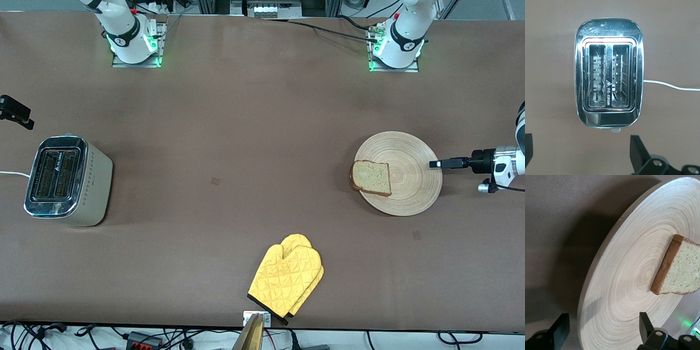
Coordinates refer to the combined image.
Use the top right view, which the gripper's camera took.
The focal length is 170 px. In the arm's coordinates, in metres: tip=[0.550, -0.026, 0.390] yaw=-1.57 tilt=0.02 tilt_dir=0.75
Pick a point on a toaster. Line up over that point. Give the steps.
Toaster: pixel (608, 84)
Where the gripper would land: (589, 95)
Gap right in the picture: about 0.042 m
Gap up in the picture: about 0.024 m
Picture right, in the arm's axes = (cos(yaw), sin(yaw)) = (cos(-1.57), sin(-1.57)) = (0.001, -1.000)
Picture up, in the arm's axes = (-sin(yaw), cos(yaw)) = (1.000, 0.001)
Move = gap right * picture right + gap up * picture up = 0.042 * (0.001, -1.000) + 0.024 * (1.000, 0.001) = (0.024, -0.042) m
New position = tip + move = (0.550, -0.026) + (0.024, -0.042) = (0.574, -0.068) m
Distance to move = sqrt(0.024^2 + (-0.042)^2) = 0.048 m
Already lined up (within 0.02 m)? 0.048 >= 0.02, so no
